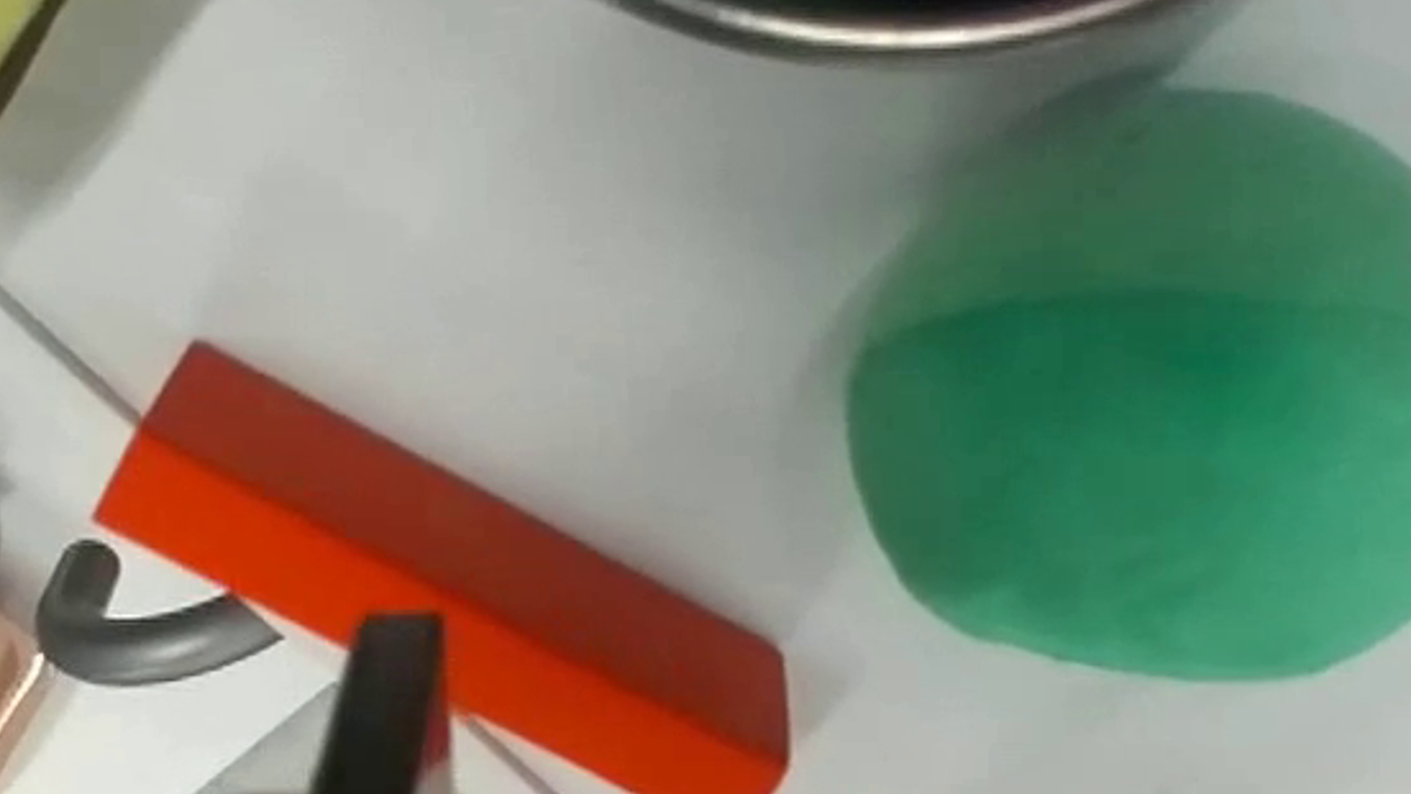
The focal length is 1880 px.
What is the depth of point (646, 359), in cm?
24.1
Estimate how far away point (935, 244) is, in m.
0.204
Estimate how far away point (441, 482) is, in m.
0.245
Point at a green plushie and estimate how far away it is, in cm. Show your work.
Pixel: (1184, 352)
Opposite edges: (1143, 673), (1226, 92)
Size in the image = √((1226 − 1143)² + (673 − 92)²) = 587 px
Physical size ≈ 6.1 cm
Distance = focal length × physical size ÷ size in the image = 1880 × 6.1 ÷ 587 = 19.5 cm
